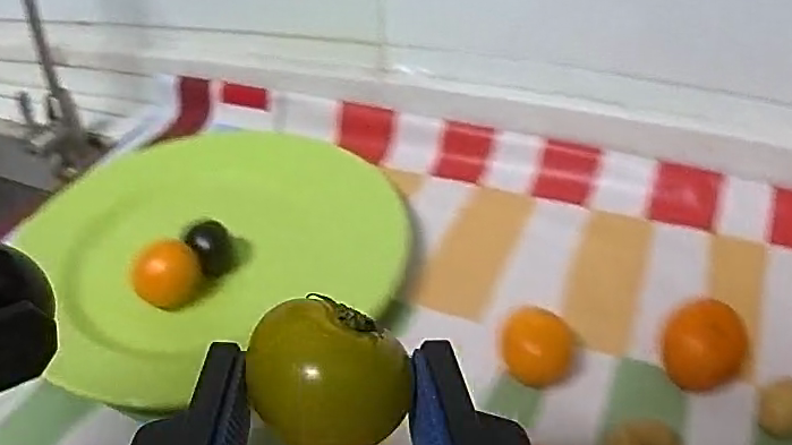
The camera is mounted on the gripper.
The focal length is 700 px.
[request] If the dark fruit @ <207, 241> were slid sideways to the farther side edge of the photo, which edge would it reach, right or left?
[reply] Right.
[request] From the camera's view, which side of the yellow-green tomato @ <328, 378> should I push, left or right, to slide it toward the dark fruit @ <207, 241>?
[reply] Right.
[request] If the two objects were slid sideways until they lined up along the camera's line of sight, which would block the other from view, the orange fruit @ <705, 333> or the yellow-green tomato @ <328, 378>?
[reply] The yellow-green tomato.
